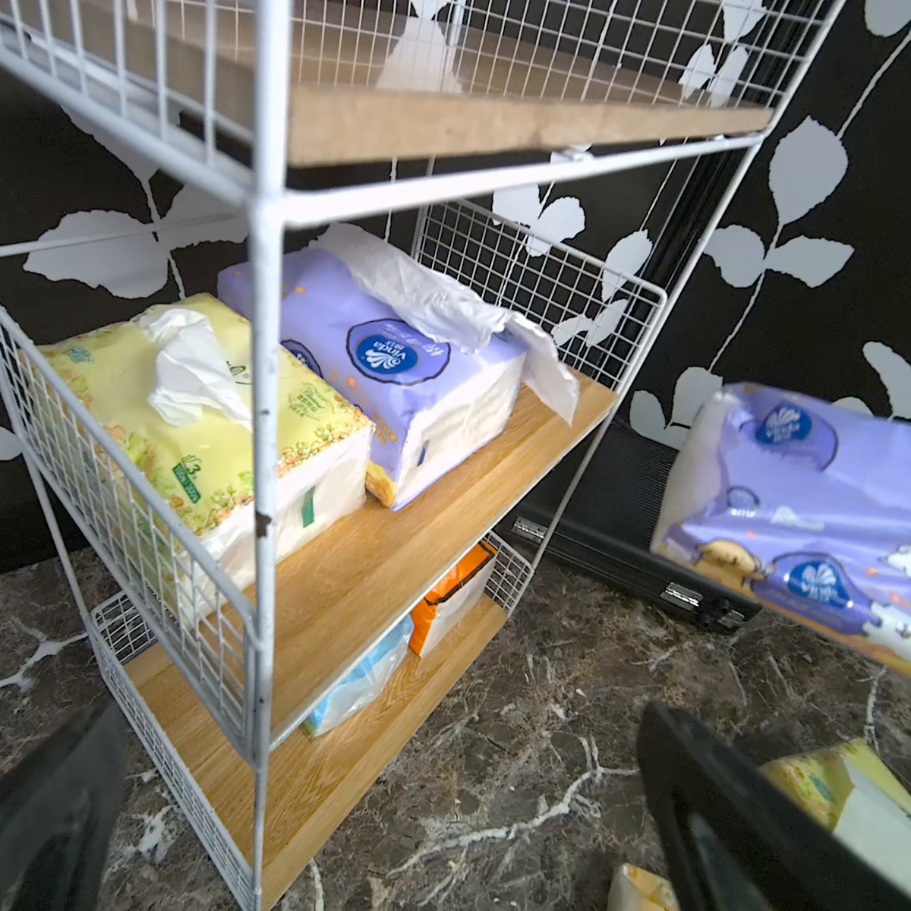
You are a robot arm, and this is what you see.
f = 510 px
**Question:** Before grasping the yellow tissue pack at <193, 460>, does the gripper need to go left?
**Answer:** Yes.

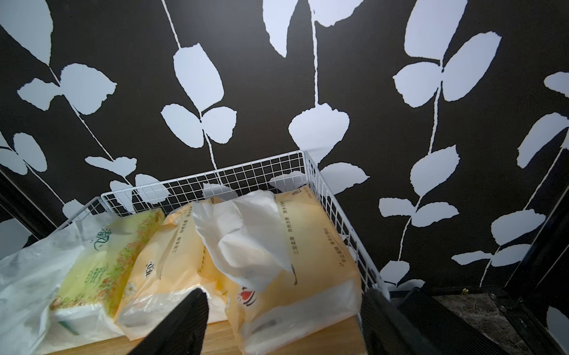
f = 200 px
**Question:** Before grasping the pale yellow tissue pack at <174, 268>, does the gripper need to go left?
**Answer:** Yes.

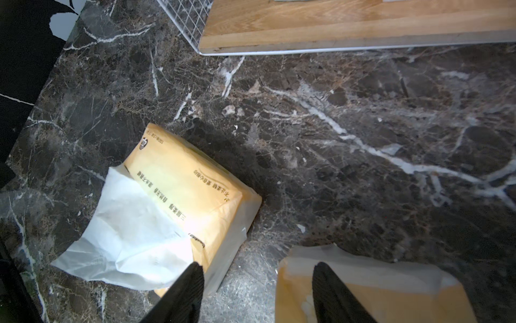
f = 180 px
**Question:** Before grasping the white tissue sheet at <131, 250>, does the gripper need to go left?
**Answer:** Yes.

